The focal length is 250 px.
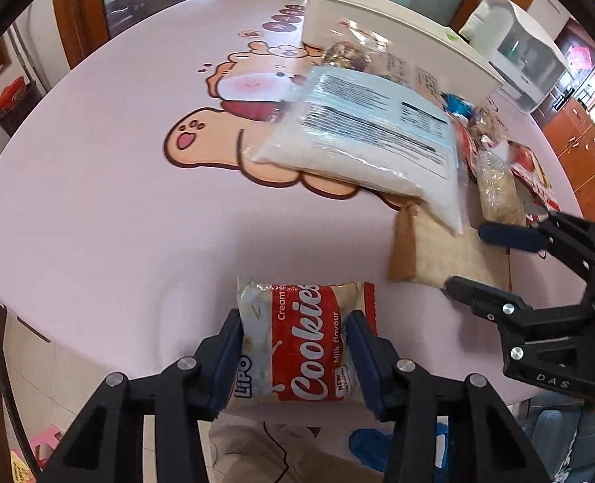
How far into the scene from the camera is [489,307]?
0.361ft

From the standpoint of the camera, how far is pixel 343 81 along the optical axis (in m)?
0.178

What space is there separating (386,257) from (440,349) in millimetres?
74

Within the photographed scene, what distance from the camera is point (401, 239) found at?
153mm

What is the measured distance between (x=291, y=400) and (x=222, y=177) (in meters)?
0.138

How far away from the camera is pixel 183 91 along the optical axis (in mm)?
192

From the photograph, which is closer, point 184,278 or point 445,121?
point 184,278

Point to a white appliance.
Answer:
[517,48]

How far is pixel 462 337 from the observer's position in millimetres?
144

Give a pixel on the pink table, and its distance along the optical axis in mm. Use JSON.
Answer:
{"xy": [109, 204], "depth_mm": 136}

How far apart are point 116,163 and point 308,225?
15.2 cm

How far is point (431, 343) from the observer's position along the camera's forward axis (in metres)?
0.138

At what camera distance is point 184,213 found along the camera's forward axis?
144 mm

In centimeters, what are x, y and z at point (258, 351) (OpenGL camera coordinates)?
(-1.7, -4.9, -10.5)

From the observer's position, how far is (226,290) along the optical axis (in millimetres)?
130

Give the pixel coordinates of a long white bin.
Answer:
(389, 27)

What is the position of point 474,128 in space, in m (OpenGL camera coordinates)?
(0.214, 0.139, -0.229)

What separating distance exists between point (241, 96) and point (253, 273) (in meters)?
0.161

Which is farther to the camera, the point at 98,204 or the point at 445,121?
the point at 445,121

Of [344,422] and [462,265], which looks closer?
[344,422]
